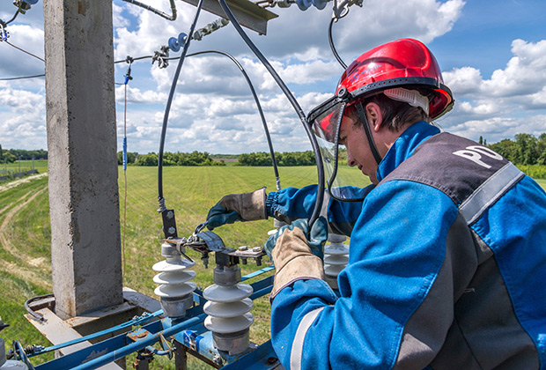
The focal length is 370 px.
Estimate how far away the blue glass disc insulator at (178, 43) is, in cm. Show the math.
Endpoints: (179, 33), (179, 50)
True size ≈ 14.5 cm
Apparent size = 50 − 33 = 17 px
Depth = focal length × true size / apparent size = 370 × 14.5 / 17 = 315.6 cm
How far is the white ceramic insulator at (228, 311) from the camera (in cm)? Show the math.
Endpoints: (227, 286), (227, 333)
True size ≈ 21.4 cm
Apparent size = 333 − 286 = 47 px
Depth = focal length × true size / apparent size = 370 × 21.4 / 47 = 168.5 cm
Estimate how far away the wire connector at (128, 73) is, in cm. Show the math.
Endpoints: (129, 55), (126, 84)
True size ≈ 25.7 cm
Apparent size = √((129 − 126)² + (84 − 55)²) = 29 px
Depth = focal length × true size / apparent size = 370 × 25.7 / 29 = 327.9 cm
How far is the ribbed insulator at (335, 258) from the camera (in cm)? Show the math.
Endpoints: (337, 234), (335, 289)
True size ≈ 37.5 cm
Apparent size = √((337 − 335)² + (289 − 234)²) = 55 px
Depth = focal length × true size / apparent size = 370 × 37.5 / 55 = 252.3 cm
